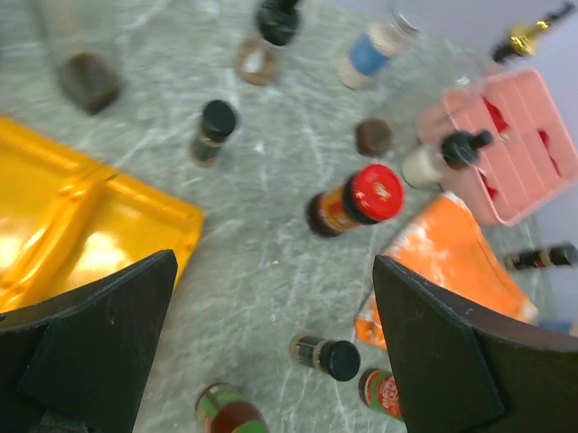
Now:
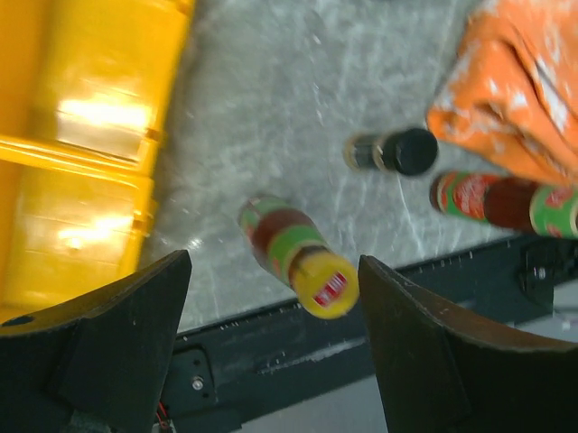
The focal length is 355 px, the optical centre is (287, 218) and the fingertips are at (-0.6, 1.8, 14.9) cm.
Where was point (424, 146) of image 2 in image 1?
[348, 357]
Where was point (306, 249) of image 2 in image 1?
out of view
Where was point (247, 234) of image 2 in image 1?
[205, 424]
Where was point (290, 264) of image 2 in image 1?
out of view
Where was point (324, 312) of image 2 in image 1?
out of view
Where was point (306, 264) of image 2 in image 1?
out of view
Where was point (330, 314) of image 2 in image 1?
out of view
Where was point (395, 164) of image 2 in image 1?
[328, 369]
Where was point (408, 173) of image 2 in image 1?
[338, 379]
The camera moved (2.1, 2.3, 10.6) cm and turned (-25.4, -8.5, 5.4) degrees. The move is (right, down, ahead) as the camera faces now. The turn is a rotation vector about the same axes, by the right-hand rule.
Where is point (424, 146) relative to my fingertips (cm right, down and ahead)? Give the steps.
Same point in image 1: (348, 357)
Lens distortion: too large to triangulate
Depth by eye ~ 27.4 cm
Right of the camera = (x - centre x) * depth / focal length = (424 - 287) * 27.4 / 355 = 10.6 cm
Down from the camera = (y - centre y) * depth / focal length = (146 - 218) * 27.4 / 355 = -5.6 cm
Offset = (right, down, depth) - fingertips = (10.6, -5.6, 27.4) - (-0.6, 1.8, 14.9) = (11.2, -7.4, 12.5) cm
Would closing now pinch that exact spot? no
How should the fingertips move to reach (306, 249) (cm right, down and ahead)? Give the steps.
Same point in image 1: out of view, so can't triangulate
Depth by eye ~ 19.9 cm
Right of the camera = (x - centre x) * depth / focal length = (306 - 287) * 19.9 / 355 = 1.1 cm
Down from the camera = (y - centre y) * depth / focal length = (249 - 218) * 19.9 / 355 = 1.7 cm
Offset = (right, down, depth) - fingertips = (1.1, 1.7, 19.9) - (-0.6, 1.8, 14.9) = (1.7, -0.1, 5.0) cm
Would closing now pinch that exact spot? no
